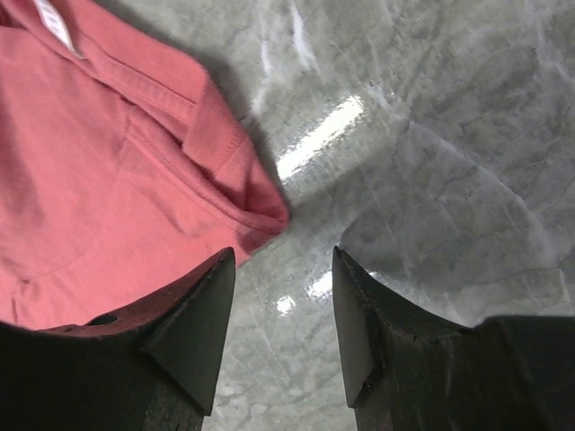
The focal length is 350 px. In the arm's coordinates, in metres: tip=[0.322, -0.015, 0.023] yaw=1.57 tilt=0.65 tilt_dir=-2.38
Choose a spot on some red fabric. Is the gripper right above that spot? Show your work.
Red fabric: pixel (132, 175)
Where the gripper would land: (296, 244)
Offset right in the picture ~ -0.089 m
Offset up in the picture ~ 0.022 m
Picture right, in the arm's axes = (cos(yaw), sin(yaw)) = (cos(1.57), sin(1.57)) = (0.001, 1.000)
Picture up, in the arm's axes = (-sin(yaw), cos(yaw)) = (-1.000, 0.001)
Move = offset right * picture right + offset up * picture up = -0.089 * (0.001, 1.000) + 0.022 * (-1.000, 0.001) = (-0.022, -0.089) m
Goal = tip + move = (0.322, -0.015) + (-0.022, -0.089) = (0.300, -0.104) m
Length of the move = sqrt((-0.022)**2 + (-0.089)**2) = 0.092 m
Lined up (within 0.02 m)? 0.092 >= 0.02, so no
